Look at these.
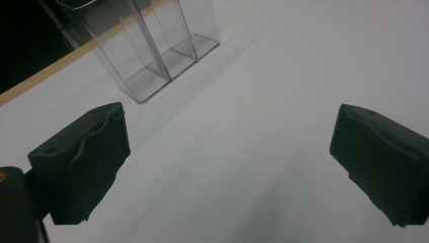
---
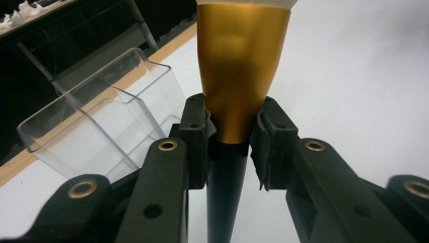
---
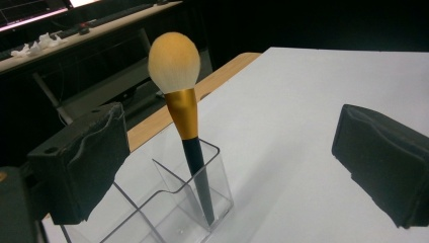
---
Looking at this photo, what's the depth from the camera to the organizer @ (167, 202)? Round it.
The camera is 0.17 m from the organizer @ (167, 202).

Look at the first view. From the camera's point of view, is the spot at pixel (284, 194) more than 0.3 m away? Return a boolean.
false

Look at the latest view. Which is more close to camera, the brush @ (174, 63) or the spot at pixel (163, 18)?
Should be the brush @ (174, 63).

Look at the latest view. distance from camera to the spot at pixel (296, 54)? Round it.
The camera is 0.54 m from the spot at pixel (296, 54).

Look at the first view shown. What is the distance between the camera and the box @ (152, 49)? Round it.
Somewhere near 0.21 m.

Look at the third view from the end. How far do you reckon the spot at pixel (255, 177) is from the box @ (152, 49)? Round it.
Looks like 0.15 m.

